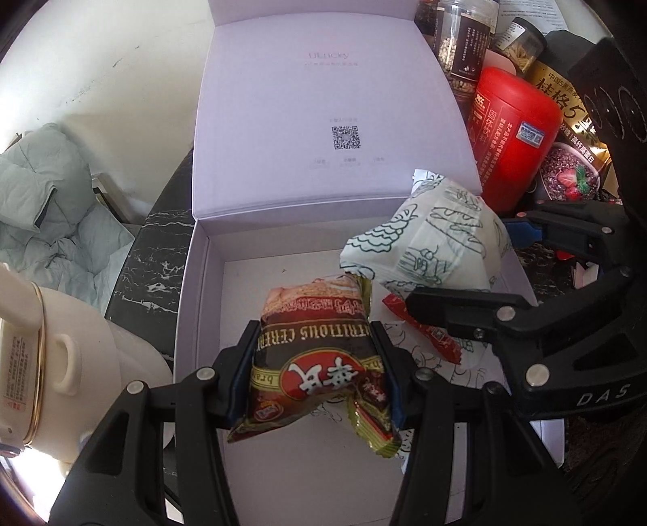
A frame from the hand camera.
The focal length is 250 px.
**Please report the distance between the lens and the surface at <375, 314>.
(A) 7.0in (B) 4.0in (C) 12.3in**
(A)

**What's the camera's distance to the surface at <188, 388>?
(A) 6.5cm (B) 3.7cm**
(A)

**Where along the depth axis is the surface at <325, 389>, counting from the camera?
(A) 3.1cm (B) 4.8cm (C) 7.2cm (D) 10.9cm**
(C)

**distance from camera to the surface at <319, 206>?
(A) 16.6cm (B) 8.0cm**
(A)

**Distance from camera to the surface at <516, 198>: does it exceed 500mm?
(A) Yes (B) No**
(B)

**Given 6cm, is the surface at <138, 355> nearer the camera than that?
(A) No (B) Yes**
(A)

